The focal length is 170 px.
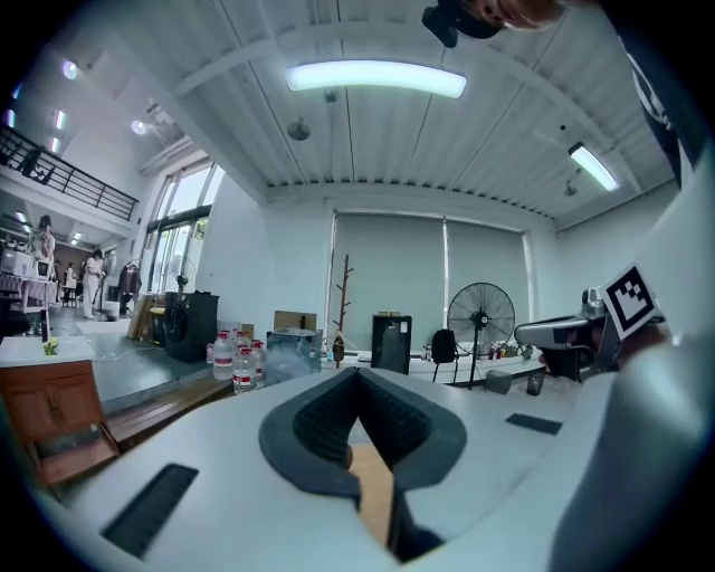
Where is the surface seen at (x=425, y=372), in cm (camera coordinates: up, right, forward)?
(-118.0, 94.2, 207.1)

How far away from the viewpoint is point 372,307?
2393mm

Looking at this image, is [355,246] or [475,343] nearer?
[475,343]

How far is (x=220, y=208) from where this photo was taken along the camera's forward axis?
249.3 centimetres

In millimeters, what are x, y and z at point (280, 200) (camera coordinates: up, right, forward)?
(1370, -1195, 2415)

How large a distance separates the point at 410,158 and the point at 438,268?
1588 mm

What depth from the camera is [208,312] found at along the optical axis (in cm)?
180.9

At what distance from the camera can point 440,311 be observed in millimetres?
2362

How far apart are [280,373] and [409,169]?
294.6 cm

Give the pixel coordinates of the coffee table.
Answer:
[374,492]

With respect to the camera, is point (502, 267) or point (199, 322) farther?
point (502, 267)

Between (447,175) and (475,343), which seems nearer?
(475,343)

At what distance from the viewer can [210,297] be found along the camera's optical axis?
6.060 ft

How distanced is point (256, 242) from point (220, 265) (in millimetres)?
773

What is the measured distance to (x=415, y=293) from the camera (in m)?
2.397

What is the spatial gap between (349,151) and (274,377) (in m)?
2.735

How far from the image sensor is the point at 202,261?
240.4cm

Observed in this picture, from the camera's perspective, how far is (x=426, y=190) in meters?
2.239
